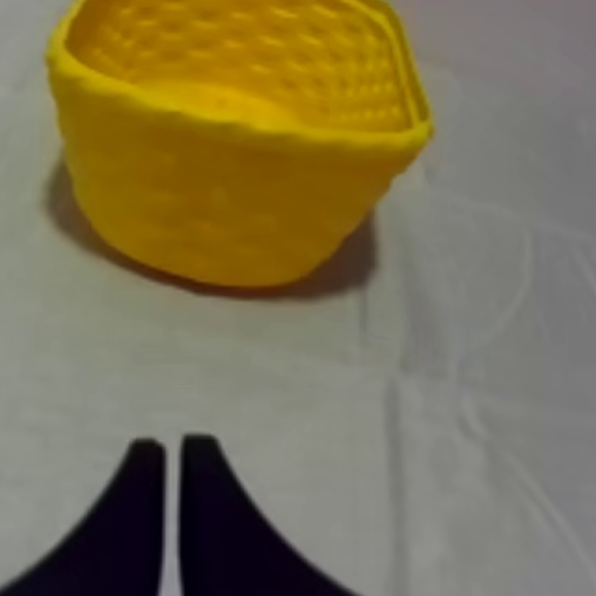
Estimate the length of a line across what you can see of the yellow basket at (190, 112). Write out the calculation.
Actual size ≈ 16.6 cm
Edges: (62, 132), (431, 132)
Apparent size = 431 − 62 = 369 px
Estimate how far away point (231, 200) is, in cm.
31.3
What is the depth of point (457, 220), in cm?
45.1
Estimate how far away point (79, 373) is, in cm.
31.7
